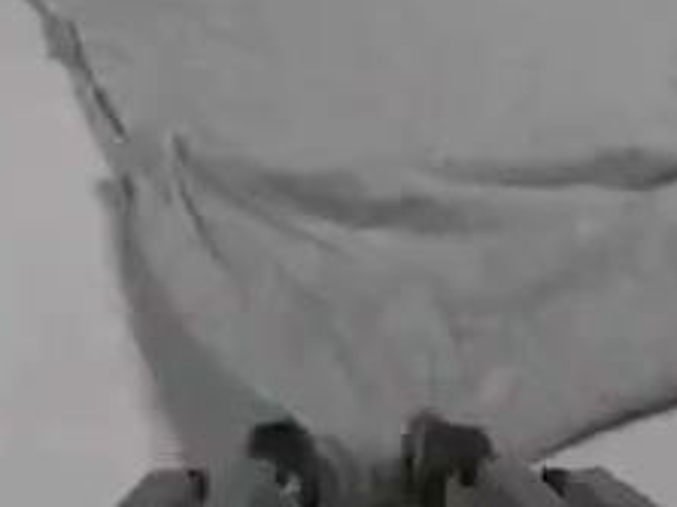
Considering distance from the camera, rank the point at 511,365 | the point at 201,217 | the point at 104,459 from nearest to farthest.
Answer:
1. the point at 104,459
2. the point at 511,365
3. the point at 201,217

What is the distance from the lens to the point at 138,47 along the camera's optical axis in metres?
0.375

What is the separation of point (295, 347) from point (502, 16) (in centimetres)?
23.5

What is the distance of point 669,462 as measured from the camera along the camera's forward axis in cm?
24.2

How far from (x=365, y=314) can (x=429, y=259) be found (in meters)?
0.036

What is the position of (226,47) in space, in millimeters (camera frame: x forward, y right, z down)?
(384, -44, -80)

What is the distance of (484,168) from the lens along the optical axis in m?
0.337

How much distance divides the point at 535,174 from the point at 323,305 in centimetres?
10.6

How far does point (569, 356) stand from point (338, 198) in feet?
0.286

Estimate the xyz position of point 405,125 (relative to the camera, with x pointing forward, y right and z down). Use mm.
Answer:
(354, 23, -45)

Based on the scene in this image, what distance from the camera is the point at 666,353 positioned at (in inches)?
10.69

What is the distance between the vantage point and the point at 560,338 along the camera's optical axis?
0.272 meters

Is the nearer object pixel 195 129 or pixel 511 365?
pixel 511 365

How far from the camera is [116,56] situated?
0.369 metres

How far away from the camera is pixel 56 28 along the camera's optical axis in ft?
1.283

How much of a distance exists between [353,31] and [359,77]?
0.127 ft

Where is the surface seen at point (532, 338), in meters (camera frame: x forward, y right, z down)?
(0.270, 0.052, 0.022)

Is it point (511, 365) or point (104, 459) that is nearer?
point (104, 459)

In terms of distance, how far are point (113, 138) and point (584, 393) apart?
17.2 centimetres

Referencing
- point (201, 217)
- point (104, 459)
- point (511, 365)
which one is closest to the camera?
point (104, 459)

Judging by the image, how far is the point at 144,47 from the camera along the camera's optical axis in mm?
375

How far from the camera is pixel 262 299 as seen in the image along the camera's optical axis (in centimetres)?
27.2
